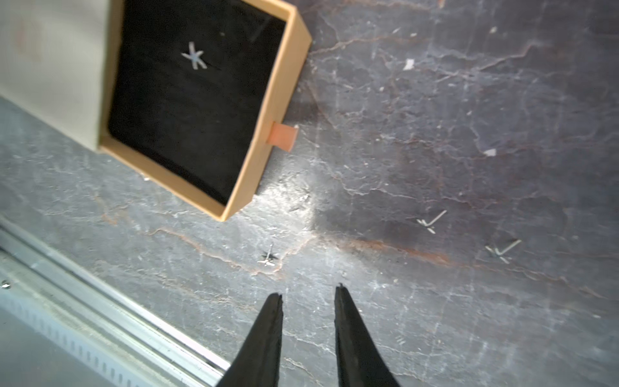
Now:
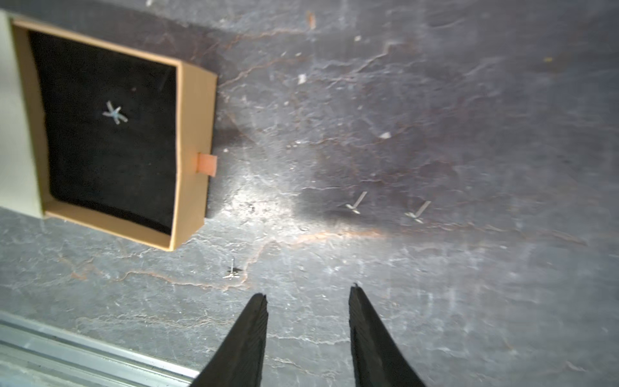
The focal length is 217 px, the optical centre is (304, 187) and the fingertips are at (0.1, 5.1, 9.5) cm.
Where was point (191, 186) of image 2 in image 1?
[258, 157]
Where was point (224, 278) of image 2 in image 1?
[257, 263]
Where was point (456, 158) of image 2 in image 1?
[572, 199]
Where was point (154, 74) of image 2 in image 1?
[250, 21]
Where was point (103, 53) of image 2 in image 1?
out of view
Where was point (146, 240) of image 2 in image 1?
[199, 204]
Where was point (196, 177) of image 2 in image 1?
[263, 148]
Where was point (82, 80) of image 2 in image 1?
[169, 14]
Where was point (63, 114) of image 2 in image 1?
[140, 46]
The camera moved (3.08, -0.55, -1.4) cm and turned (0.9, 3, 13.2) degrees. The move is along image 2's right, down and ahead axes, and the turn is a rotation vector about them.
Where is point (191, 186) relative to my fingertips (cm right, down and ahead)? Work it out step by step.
Same point in image 1: (258, 157)
Lens distortion: small
Without the rotation = (258, 157) rotated by (-0.9, -3, -13.2) degrees = (241, 173)
Parallax in x = 241 − 191 = 50 px
Pixels from centre = 241 − 304 = -63 px
Depth = (focal length × move right − pixels from centre × move ahead) / parallax = (217 × 3.08 − (-63) × (-1.4)) / 50 = (668.36 − 88.2) / 50 = 580.16 / 50 = 11.6 cm
Right of the camera = (x − centre x) × depth / focal length = (191 − 304) × 11.6 / 217 = -6.0 cm
Down from the camera = (y − centre y) × depth / focal length = (186 − 187) × 11.6 / 217 = -0.1 cm
From the fingertips = (right, down, depth) − fingertips = (-6.0, -0.1, 11.6) − (0.1, 5.1, 9.5) = (-6.1, -5.2, 2.1) cm
Between the fingers? no
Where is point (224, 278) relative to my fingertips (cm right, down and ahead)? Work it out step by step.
Same point in image 1: (257, 263)
Lens distortion: small
Without the rotation = (257, 263) rotated by (-0.9, -3, -13.2) degrees = (264, 278)
Parallax in x = 264 − 224 = 40 px
Pixels from centre = 264 − 304 = -40 px
Depth = (focal length × move right − pixels from centre × move ahead) / parallax = (217 × 3.08 − (-40) × (-1.4)) / 40 = (668.36 − 56) / 40 = 612.36 / 40 = 15.3 cm
Right of the camera ≈ -5.6 cm
Down from the camera ≈ 6.0 cm
From the fingertips = (right, down, depth) − fingertips = (-5.6, 6.0, 15.3) − (0.1, 5.1, 9.5) = (-5.7, 0.9, 5.8) cm
Between the fingers? no
